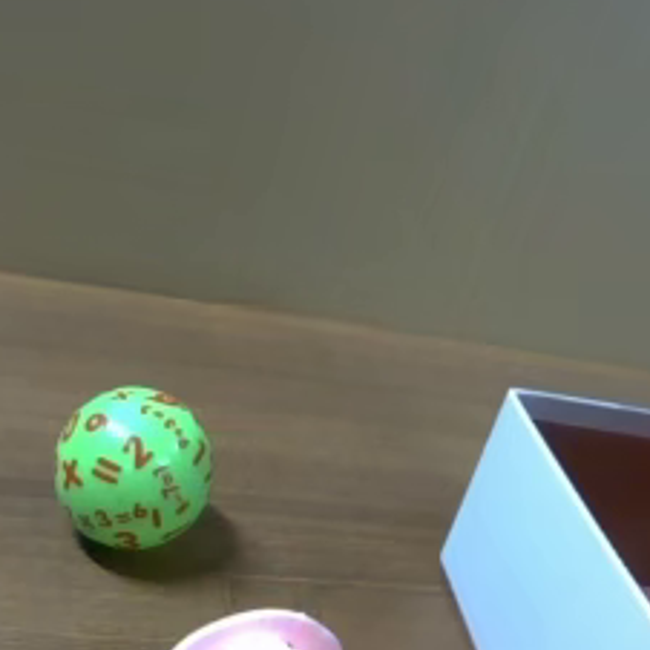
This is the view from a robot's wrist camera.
the green ball physical width (centimeters) ... 5.9
the green ball or the pink hat farther away ... green ball
direct distance the pink hat @ x=277, y=622–the green ball @ x=136, y=461 (centimeters) ... 8.8
